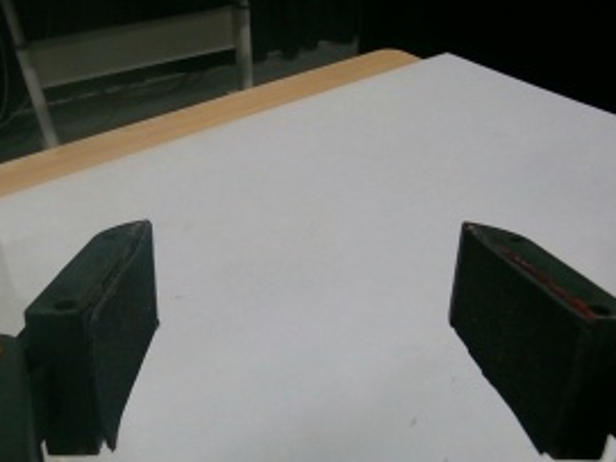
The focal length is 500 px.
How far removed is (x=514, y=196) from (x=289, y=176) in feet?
0.578

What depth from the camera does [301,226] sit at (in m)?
0.362

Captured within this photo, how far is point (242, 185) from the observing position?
399mm

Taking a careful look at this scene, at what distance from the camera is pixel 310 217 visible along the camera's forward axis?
1.220 feet

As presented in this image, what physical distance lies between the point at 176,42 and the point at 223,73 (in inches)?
19.37

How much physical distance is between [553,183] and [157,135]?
354 mm

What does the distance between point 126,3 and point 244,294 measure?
153.4 centimetres

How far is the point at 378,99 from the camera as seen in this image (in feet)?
1.724

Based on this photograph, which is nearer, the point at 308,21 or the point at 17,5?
the point at 17,5

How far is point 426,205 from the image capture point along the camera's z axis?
0.386 metres

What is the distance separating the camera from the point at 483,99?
0.528 metres

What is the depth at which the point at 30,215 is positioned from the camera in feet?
1.187

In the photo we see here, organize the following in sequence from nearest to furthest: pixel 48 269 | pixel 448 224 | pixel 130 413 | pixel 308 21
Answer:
pixel 130 413, pixel 48 269, pixel 448 224, pixel 308 21

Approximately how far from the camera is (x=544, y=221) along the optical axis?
1.234 ft

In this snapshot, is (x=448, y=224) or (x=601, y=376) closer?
(x=601, y=376)

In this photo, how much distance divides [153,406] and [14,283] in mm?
141

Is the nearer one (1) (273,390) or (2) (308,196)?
(1) (273,390)

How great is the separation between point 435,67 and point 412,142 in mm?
184

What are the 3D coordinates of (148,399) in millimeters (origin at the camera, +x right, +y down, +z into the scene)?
(-84, 88, 252)

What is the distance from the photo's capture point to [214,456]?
232mm

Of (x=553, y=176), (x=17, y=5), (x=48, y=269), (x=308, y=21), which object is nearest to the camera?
(x=48, y=269)

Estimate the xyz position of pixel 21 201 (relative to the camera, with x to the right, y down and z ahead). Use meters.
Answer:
(-0.230, -0.024, 0.374)

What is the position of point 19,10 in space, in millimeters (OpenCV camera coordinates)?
(-860, -659, 1379)
